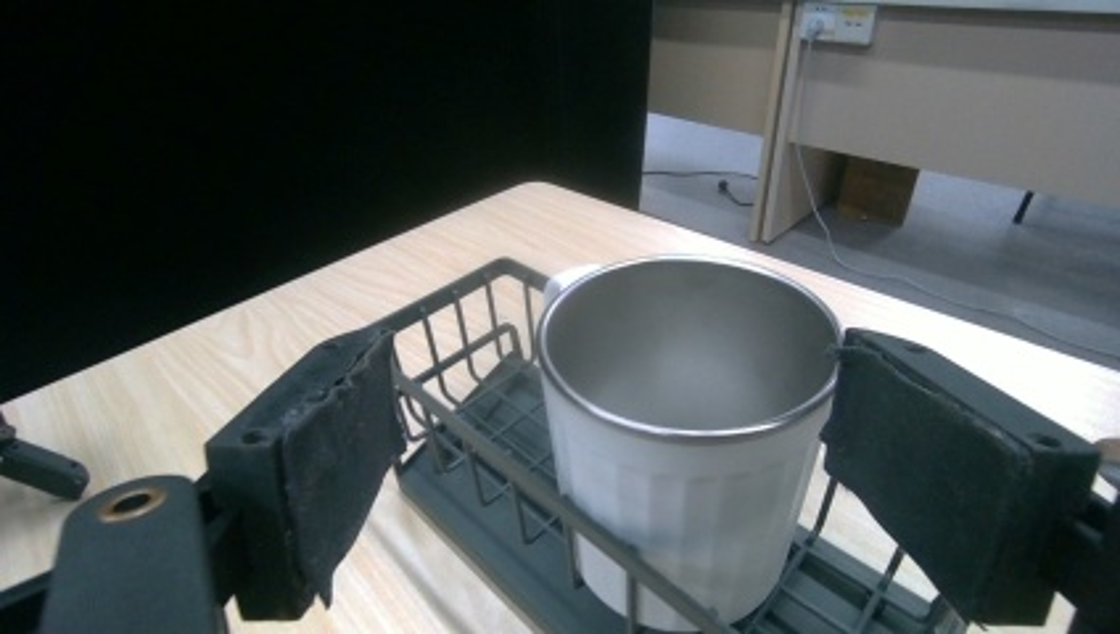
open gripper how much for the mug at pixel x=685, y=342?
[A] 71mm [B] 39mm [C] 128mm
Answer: A
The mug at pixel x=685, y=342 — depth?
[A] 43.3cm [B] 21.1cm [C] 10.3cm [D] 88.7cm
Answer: B
